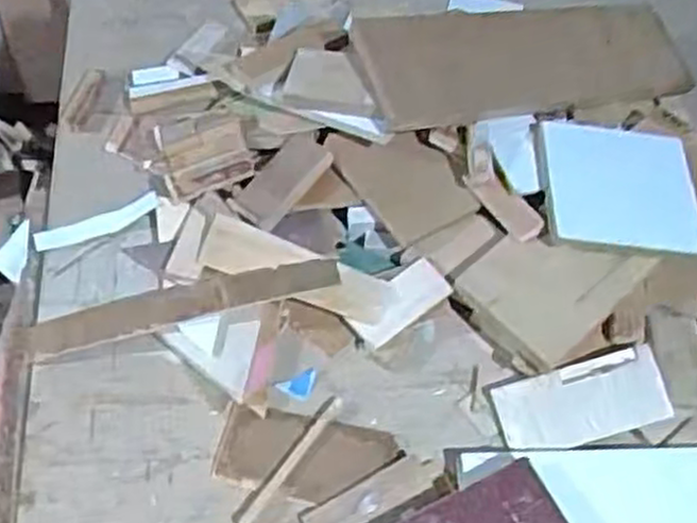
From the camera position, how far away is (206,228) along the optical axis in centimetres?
70.9

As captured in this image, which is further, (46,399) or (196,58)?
(196,58)

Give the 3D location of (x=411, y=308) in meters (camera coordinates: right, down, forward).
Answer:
(0.055, 0.041, 0.699)

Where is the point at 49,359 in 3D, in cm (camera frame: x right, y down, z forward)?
(-25.3, 8.3, 68.1)

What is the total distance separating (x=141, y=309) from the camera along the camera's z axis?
0.691m

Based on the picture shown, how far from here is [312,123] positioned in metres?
0.759

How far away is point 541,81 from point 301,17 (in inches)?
10.27

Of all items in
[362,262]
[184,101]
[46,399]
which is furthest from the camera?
[184,101]

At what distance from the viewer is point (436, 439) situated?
2.226 ft

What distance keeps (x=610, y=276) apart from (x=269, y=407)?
12.31 inches

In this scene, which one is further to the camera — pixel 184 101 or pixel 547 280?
pixel 184 101

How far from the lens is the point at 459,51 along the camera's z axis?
2.445 ft

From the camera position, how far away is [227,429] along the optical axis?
66.5 cm

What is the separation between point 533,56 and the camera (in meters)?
0.764

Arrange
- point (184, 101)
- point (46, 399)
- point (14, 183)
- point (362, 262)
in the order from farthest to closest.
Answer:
1. point (14, 183)
2. point (184, 101)
3. point (362, 262)
4. point (46, 399)

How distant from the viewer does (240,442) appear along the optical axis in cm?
66.1

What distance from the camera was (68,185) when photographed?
2.592ft

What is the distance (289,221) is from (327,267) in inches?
3.07

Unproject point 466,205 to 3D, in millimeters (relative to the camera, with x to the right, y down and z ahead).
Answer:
(109, -52, 745)

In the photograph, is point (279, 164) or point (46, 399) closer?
point (46, 399)

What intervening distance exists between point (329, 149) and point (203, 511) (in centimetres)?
34.3

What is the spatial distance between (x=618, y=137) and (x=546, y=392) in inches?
9.99

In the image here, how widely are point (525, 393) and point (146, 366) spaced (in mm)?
323
